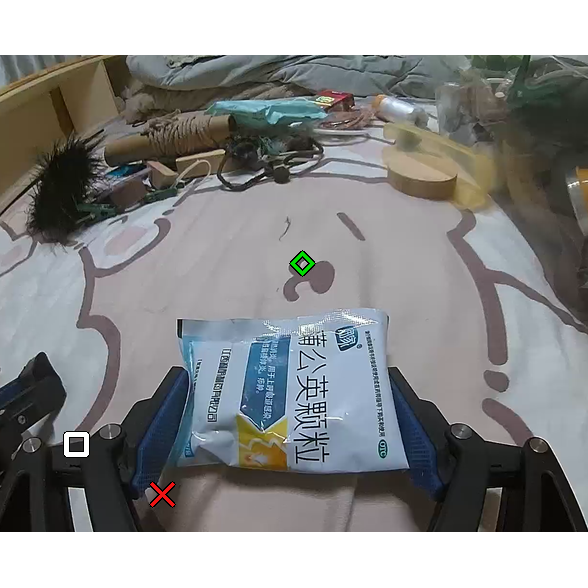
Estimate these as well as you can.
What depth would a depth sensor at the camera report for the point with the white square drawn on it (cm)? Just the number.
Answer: 6.1
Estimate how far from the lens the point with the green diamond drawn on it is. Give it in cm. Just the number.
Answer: 18.1
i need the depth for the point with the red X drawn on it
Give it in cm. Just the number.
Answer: 9.1
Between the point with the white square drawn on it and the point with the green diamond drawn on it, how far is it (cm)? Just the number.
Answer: 15.1
